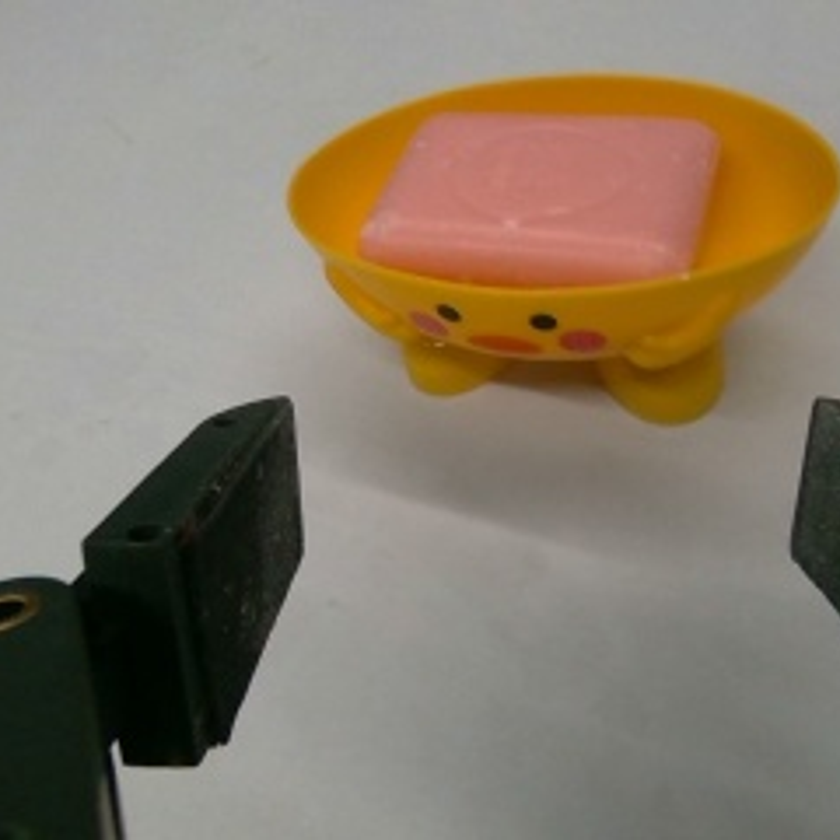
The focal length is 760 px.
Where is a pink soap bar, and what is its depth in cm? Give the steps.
Pixel: (533, 201)
Edges: (384, 196), (706, 204)
Span in pixels = √((706 - 384)² + (204 - 196)²) = 322 px
Actual span ≈ 7.4 cm
Depth = focal length × actual span / span in pixels = 760 × 7.4 / 322 = 17.5 cm
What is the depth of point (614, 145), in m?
0.178
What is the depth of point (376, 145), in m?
0.201
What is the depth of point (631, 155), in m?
0.175
